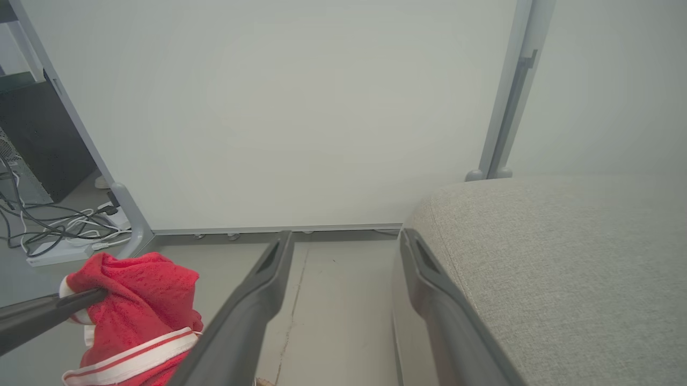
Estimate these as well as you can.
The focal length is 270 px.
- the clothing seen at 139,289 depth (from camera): 23 cm
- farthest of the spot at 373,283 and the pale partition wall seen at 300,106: the spot at 373,283
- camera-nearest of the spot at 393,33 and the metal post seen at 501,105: the spot at 393,33
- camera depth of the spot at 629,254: 23 cm
